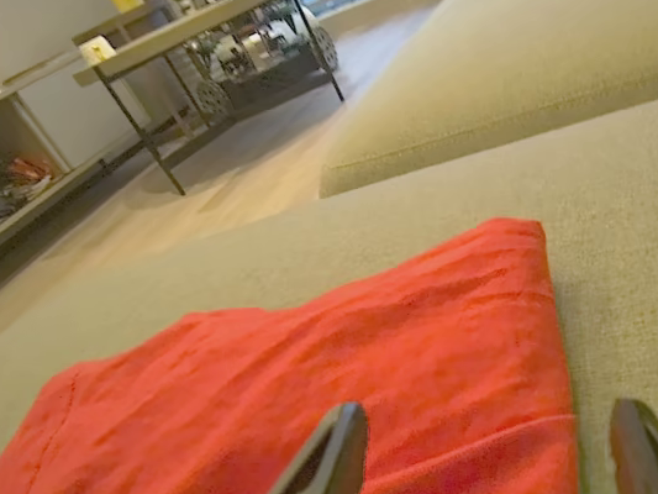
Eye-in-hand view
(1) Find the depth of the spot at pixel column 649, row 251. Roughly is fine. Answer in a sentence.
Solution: Looking through the camera, the spot at pixel column 649, row 251 is about 23 cm away.
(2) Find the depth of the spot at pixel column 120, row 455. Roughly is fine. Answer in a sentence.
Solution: Looking through the camera, the spot at pixel column 120, row 455 is about 21 cm away.
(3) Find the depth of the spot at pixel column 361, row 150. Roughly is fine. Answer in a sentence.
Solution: Looking through the camera, the spot at pixel column 361, row 150 is about 69 cm away.
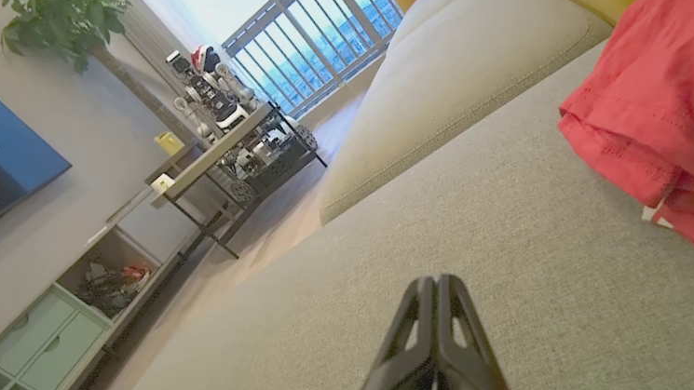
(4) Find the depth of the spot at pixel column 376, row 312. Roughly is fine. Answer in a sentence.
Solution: Looking through the camera, the spot at pixel column 376, row 312 is about 31 cm away.
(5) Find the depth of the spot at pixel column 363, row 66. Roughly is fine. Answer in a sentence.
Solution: Looking through the camera, the spot at pixel column 363, row 66 is about 412 cm away.
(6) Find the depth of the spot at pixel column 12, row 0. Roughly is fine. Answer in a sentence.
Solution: Looking through the camera, the spot at pixel column 12, row 0 is about 332 cm away.
